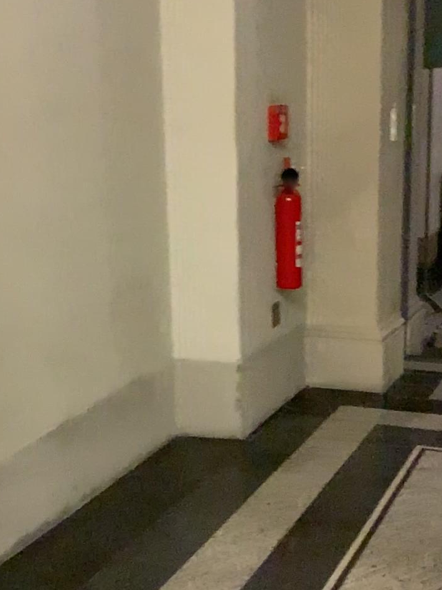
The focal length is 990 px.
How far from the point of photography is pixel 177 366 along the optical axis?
3800 millimetres

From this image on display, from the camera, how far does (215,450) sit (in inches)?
147

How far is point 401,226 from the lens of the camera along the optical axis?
4.67 metres

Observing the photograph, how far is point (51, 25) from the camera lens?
2.93m

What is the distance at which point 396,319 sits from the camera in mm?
4491

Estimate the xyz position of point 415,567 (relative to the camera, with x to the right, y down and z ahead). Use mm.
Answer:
(534, 748, 2711)

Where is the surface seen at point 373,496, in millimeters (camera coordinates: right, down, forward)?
(497, 660, 3224)

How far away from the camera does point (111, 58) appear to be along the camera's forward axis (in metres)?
3.29

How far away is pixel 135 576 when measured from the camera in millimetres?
2671

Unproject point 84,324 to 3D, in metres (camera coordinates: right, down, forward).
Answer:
(-0.45, 0.10, 3.20)

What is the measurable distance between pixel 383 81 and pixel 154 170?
4.13 feet

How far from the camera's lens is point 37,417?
293 centimetres

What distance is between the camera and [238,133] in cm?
365
